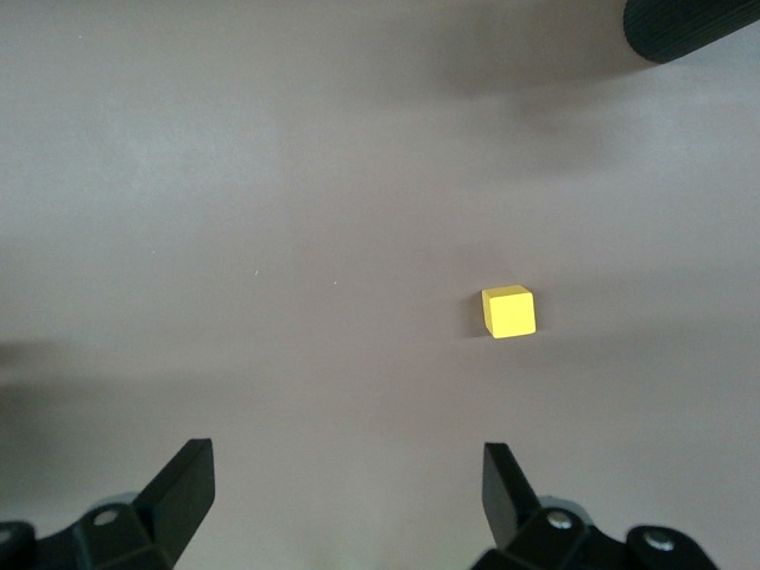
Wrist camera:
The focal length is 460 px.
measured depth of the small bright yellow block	0.528 m
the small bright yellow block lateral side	right
